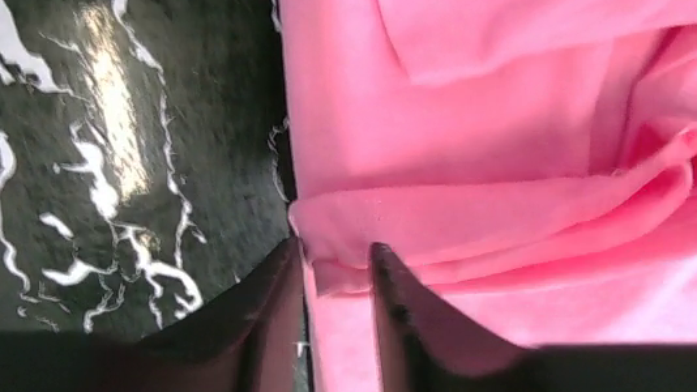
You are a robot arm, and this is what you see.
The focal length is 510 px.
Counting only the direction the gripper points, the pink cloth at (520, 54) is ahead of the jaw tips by 4.6cm.
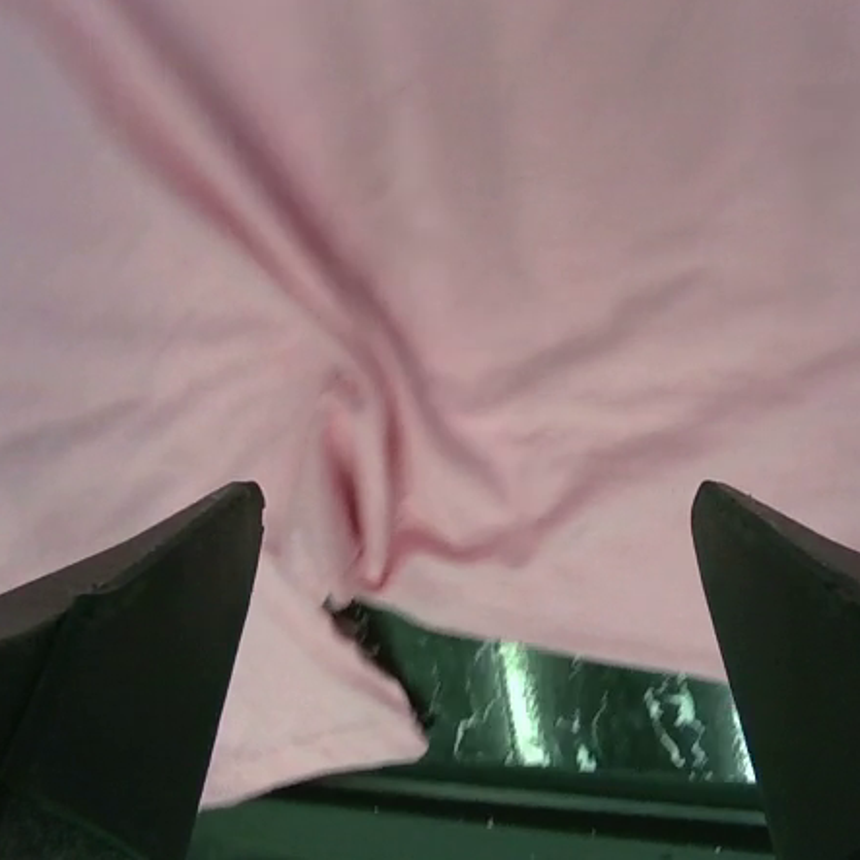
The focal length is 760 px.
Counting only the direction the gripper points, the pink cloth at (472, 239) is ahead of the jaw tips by 12.8cm.
